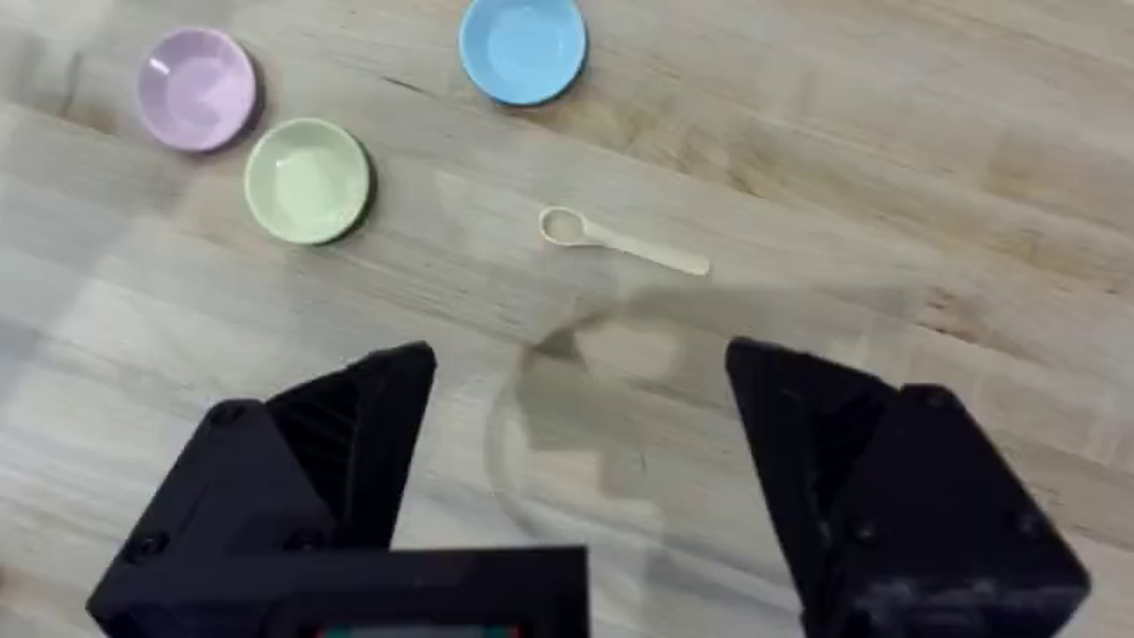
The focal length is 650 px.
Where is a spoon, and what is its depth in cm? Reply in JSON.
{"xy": [569, 229], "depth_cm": 41.1}
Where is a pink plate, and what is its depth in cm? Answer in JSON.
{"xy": [195, 77], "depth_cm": 41.7}
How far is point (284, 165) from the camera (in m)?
0.415
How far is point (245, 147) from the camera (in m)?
0.421
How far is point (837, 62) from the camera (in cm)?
40.6
